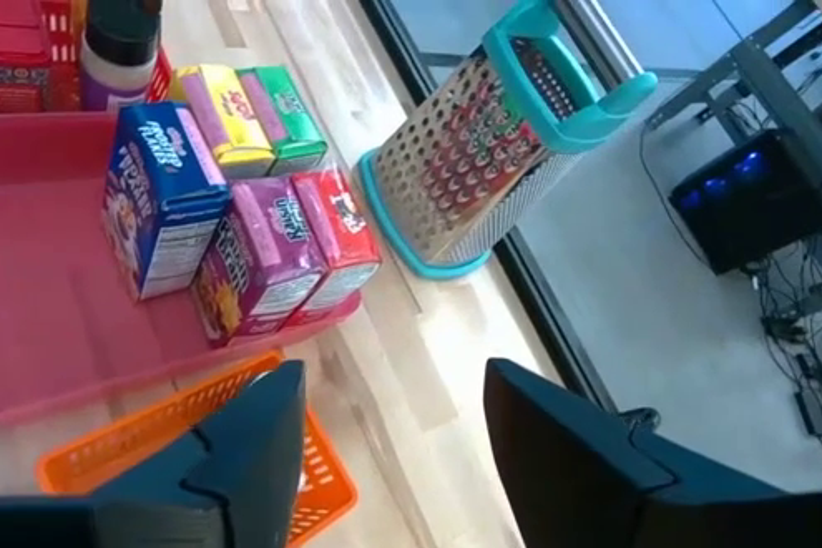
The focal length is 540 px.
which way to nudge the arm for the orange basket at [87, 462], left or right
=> left
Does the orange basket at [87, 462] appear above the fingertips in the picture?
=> no
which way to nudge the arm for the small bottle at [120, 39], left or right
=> left
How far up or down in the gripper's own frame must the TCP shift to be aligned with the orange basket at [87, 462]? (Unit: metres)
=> down: 0.146 metres
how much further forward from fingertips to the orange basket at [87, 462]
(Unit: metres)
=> 0.164 metres
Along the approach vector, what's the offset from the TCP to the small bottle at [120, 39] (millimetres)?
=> 282 millimetres
